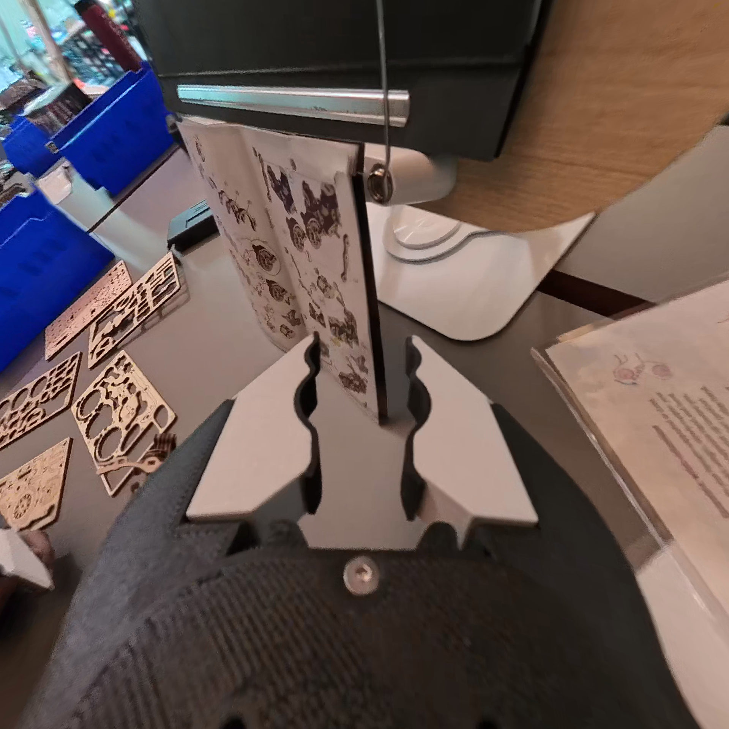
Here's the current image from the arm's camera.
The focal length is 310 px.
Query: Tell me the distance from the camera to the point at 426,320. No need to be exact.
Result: 24 cm.
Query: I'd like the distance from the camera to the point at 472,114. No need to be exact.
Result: 8 cm.
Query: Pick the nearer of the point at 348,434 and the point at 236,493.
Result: The point at 236,493.
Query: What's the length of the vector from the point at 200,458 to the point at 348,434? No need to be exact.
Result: 16 cm.
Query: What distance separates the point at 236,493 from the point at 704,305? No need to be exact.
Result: 26 cm.
